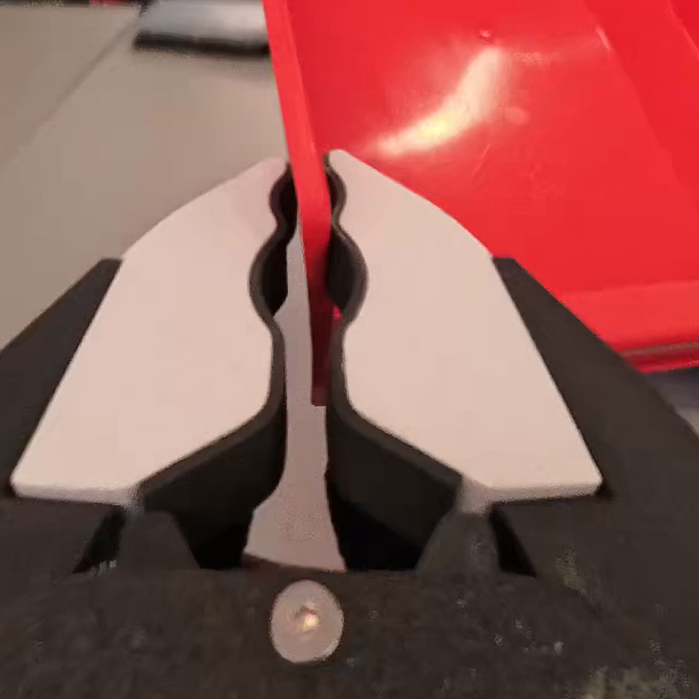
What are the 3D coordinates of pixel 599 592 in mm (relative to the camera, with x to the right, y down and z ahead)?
(22, 20, 63)

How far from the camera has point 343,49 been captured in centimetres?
22.1

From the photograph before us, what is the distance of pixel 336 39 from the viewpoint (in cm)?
22.2

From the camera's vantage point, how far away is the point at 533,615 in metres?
0.057

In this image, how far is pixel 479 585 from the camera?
59 mm

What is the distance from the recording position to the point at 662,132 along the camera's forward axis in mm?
230

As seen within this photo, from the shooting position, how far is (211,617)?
0.055 meters

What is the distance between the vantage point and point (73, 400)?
0.074 m

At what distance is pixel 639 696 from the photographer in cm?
5.4

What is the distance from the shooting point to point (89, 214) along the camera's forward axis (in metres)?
0.505
